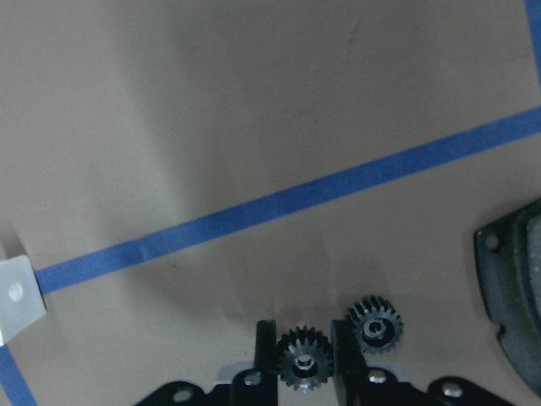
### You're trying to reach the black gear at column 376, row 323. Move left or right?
Right.

